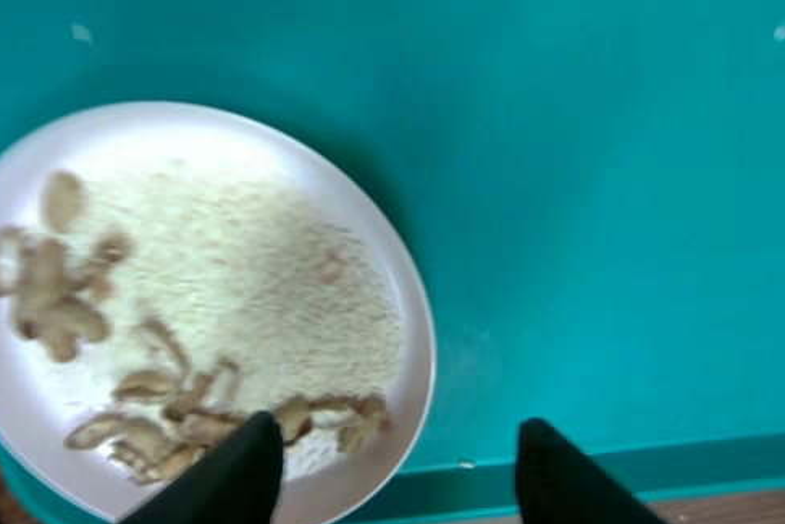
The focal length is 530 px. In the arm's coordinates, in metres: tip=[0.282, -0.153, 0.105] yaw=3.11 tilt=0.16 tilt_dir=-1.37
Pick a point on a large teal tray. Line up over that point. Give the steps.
Large teal tray: at (619, 128)
Where the gripper would land: (408, 263)
Gap right in the picture: about 0.076 m
Gap up in the picture: about 0.048 m
Picture right, in the arm's axes = (cos(yaw), sin(yaw)) = (cos(3.11), sin(3.11)) = (-1.000, 0.032)
Picture up, in the arm's axes = (-sin(yaw), cos(yaw)) = (-0.032, -1.000)
Move = gap right * picture right + gap up * picture up = 0.076 * (-1.000, 0.032) + 0.048 * (-0.032, -1.000) = (-0.078, -0.046) m
Target = tip + move = (0.282, -0.153) + (-0.078, -0.046) = (0.204, -0.199) m
Distance to move = sqrt((-0.078)^2 + (-0.046)^2) = 0.091 m
Lined up before moving (within 0.02 m)? 0.091 >= 0.02, so no
